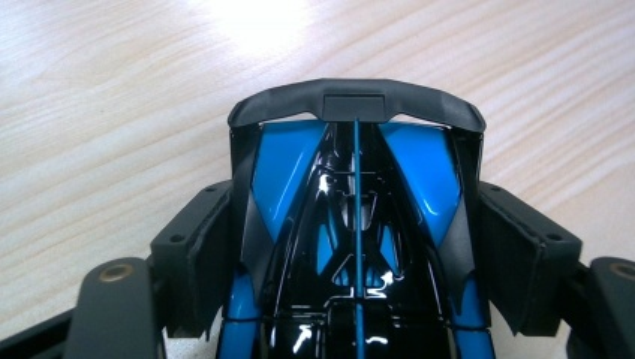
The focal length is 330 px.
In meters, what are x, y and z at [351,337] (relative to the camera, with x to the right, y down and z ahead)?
(0.007, 0.034, 0.070)

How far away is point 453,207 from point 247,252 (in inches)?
1.94

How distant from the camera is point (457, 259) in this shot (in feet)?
0.238

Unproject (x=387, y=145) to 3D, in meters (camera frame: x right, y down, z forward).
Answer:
(0.017, -0.008, 0.080)

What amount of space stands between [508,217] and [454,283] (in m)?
0.019

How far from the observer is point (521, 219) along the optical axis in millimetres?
69

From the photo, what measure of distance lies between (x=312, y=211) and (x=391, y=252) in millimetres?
21

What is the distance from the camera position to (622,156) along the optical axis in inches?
4.81

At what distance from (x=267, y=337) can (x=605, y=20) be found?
204 mm

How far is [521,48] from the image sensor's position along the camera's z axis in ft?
0.478

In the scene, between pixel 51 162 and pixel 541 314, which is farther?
pixel 51 162

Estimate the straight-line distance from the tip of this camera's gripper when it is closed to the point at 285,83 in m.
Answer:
0.057

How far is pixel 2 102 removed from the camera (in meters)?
0.128

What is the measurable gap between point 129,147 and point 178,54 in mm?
48

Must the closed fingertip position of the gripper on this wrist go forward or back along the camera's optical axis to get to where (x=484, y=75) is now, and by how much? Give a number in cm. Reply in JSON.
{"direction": "forward", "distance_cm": 2.5}

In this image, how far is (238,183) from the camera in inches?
3.18

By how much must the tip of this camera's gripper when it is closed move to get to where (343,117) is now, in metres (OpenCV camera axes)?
(-0.003, -0.023, -0.032)

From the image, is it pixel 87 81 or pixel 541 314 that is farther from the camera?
pixel 87 81

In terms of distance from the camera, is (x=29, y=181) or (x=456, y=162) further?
(x=29, y=181)

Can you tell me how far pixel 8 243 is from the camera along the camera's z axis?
0.105m

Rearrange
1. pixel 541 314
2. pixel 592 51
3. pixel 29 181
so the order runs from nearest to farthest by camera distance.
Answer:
pixel 541 314 → pixel 29 181 → pixel 592 51

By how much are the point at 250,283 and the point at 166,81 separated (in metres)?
0.100

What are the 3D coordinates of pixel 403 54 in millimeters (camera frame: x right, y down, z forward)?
(38, -55, 143)

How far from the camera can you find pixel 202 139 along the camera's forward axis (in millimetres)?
123

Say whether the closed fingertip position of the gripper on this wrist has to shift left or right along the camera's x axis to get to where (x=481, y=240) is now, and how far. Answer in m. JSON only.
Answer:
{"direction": "right", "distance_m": 0.031}

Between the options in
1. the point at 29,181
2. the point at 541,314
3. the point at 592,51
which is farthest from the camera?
the point at 592,51

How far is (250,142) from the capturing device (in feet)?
0.269
